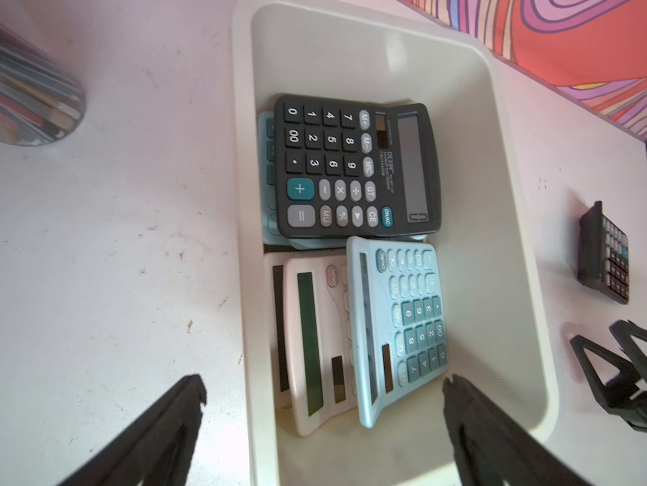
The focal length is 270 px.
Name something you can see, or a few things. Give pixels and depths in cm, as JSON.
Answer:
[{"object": "white calculator", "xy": [310, 336], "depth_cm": 21.1}, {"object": "light blue calculator", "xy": [398, 328], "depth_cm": 22.6}, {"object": "dark calculator", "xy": [351, 168], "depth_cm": 23.9}]

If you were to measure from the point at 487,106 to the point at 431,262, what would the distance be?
0.137 meters

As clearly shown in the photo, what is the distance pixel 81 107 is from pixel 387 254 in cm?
30.5

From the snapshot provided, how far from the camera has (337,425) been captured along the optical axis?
0.688 ft

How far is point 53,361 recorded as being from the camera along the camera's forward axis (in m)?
0.220

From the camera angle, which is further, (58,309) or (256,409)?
(58,309)

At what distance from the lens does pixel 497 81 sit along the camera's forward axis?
0.228 meters

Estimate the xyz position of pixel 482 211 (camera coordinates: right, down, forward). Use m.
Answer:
(0.140, -0.026, 0.240)

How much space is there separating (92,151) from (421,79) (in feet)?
1.016

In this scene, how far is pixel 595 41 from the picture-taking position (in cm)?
44.5

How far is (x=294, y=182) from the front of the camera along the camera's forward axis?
22.3 centimetres

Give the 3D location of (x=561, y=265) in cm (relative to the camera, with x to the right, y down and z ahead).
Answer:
(37.9, 3.4, 43.5)

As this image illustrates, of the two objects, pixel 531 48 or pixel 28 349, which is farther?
pixel 531 48

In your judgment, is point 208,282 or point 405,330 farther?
point 208,282

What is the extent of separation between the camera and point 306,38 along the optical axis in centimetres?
19.4

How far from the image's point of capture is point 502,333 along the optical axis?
0.747ft

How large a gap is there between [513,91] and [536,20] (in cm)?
10.0

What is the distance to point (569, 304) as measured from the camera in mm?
427
